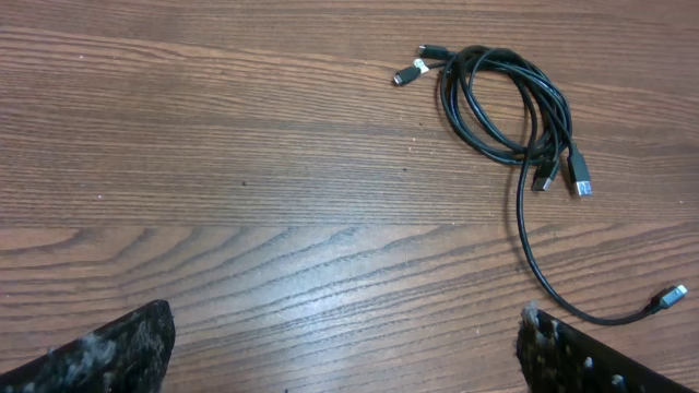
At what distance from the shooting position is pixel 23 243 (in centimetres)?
21.6

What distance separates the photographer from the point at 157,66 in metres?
0.282

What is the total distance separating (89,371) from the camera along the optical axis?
6.5 cm

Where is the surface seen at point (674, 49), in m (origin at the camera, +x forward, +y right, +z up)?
(0.459, 0.423, 0.193)

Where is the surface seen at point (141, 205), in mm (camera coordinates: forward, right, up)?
(240, -142, -6)

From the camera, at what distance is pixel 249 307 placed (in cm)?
23.2

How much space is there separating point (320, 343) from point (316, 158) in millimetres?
136

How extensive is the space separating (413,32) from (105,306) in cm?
35.0

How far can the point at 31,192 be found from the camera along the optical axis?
22.8 cm

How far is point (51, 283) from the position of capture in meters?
0.212

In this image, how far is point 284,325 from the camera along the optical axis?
0.762 ft

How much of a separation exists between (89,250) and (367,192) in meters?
0.192

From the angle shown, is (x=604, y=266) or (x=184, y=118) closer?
(x=184, y=118)

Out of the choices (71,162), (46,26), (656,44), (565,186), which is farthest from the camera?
(656,44)

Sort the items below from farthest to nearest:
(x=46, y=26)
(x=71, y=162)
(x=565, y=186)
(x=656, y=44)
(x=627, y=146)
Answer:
(x=656, y=44)
(x=627, y=146)
(x=565, y=186)
(x=46, y=26)
(x=71, y=162)

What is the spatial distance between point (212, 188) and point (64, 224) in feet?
0.302

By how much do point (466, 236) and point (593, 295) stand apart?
12.0cm

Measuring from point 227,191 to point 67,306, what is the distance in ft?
0.380

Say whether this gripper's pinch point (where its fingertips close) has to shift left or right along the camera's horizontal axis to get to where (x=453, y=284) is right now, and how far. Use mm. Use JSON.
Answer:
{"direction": "right", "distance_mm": 80}

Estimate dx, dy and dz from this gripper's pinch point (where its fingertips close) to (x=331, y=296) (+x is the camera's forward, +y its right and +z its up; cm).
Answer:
(15.1, -1.2, -3.5)

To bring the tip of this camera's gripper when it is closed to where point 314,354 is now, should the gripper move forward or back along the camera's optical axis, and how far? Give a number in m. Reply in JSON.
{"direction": "forward", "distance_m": 0.135}

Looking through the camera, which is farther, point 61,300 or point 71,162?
point 71,162

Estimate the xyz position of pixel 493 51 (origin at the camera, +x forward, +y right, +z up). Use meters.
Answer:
(0.337, 0.137, 0.139)

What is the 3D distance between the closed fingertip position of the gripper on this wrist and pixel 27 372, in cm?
6.4

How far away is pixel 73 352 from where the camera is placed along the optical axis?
64 millimetres

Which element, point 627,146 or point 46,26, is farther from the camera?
point 627,146

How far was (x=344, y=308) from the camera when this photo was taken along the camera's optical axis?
0.804 feet
